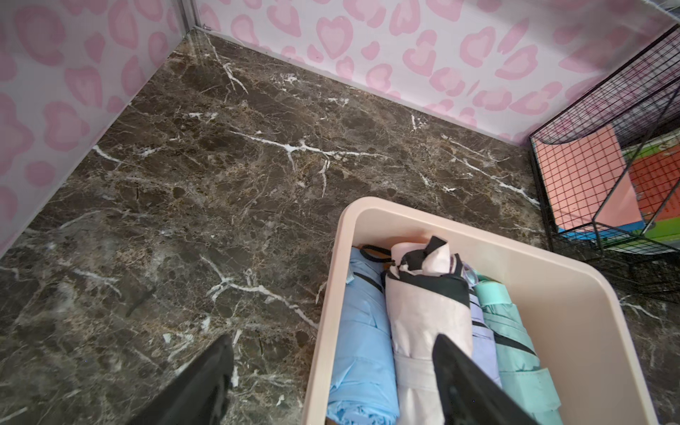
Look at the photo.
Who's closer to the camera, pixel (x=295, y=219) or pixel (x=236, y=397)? Pixel (x=236, y=397).
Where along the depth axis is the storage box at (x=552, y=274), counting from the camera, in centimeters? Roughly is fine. ~26 centimeters.
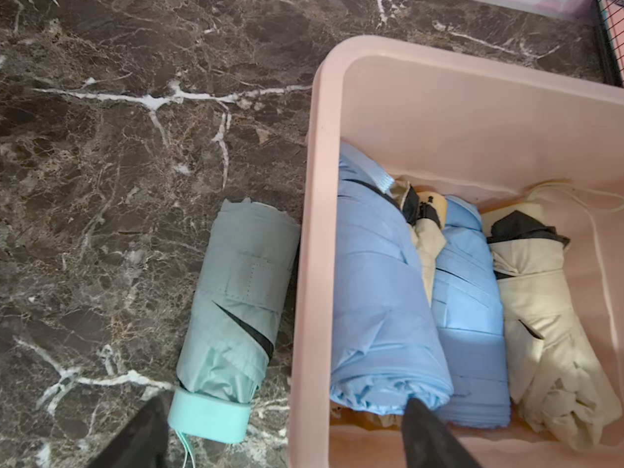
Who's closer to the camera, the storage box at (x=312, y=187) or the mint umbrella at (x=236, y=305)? The storage box.
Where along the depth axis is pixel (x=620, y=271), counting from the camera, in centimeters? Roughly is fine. ~29 centimeters.
